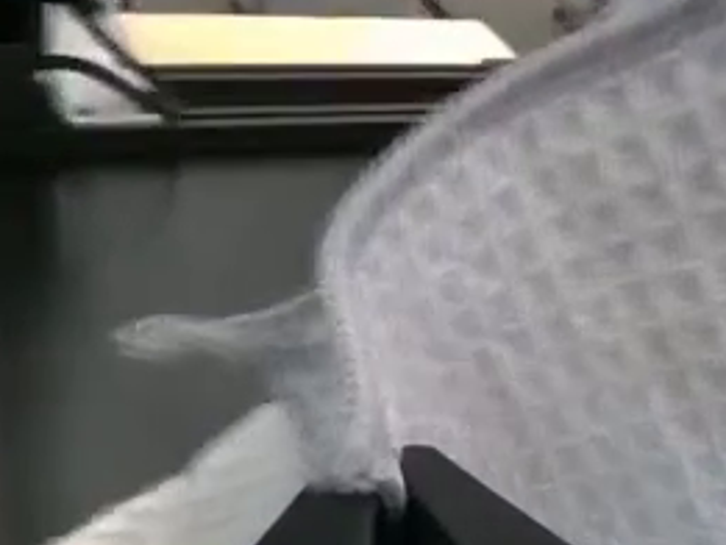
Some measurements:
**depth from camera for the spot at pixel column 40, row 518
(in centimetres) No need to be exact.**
~31 cm

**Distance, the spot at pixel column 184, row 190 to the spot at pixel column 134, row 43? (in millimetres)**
~159 mm

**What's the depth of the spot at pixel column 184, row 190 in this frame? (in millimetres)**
~484 mm

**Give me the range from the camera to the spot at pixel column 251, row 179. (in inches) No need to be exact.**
~20 in

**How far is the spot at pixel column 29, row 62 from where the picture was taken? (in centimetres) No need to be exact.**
~45 cm

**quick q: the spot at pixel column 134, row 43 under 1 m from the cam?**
yes

